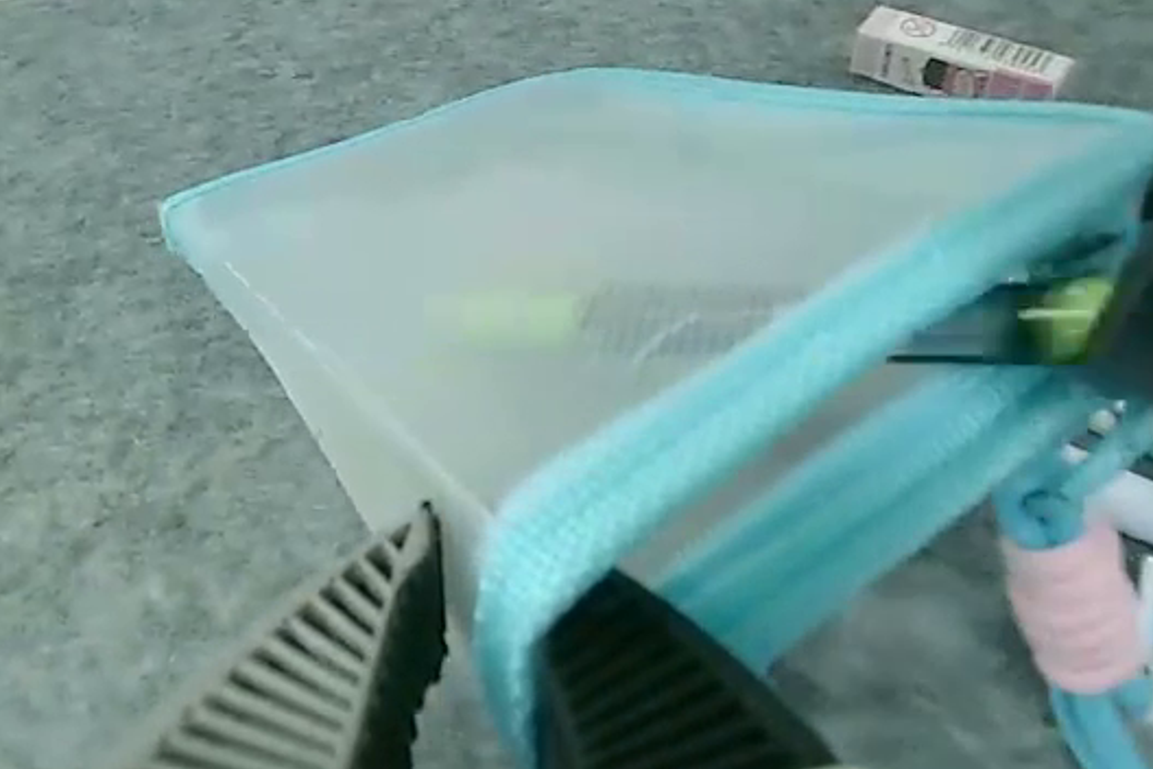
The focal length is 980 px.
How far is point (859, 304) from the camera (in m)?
0.12
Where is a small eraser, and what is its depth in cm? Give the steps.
Location: (905, 49)
Endpoints: (857, 37), (1062, 93)
Span in the image = √((1062 - 857)² + (93 - 37)²) = 213 px
True span ≈ 6.5 cm
Distance from the camera = focal length × true span / span in the image = 980 × 6.5 / 213 = 29.9 cm
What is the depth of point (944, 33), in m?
0.31
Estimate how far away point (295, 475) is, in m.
0.24
